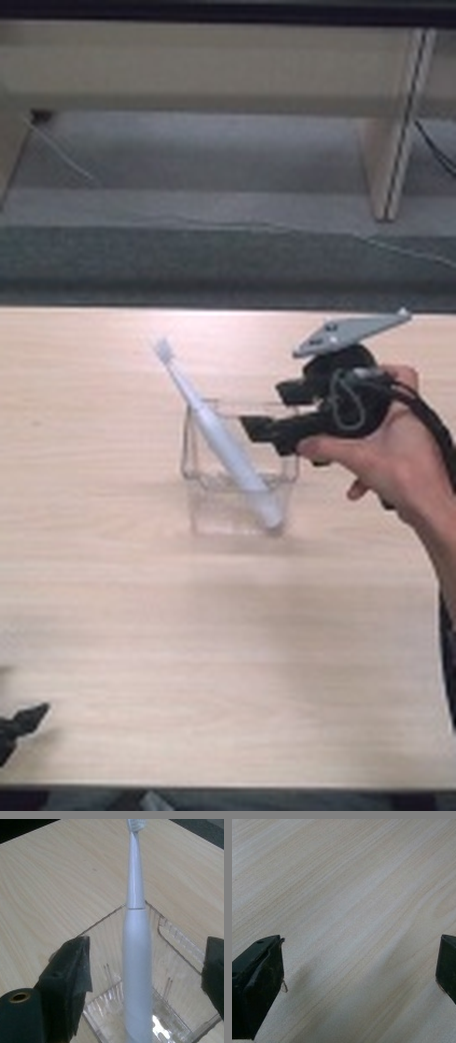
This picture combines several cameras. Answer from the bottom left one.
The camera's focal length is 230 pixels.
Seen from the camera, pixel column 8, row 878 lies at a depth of 40.1 cm.
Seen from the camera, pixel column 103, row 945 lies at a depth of 20.9 cm.
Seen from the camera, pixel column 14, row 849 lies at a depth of 44.9 cm.
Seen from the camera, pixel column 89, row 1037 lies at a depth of 24.1 cm.
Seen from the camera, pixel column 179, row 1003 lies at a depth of 22.8 cm.
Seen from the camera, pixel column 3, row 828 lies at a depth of 54.2 cm.
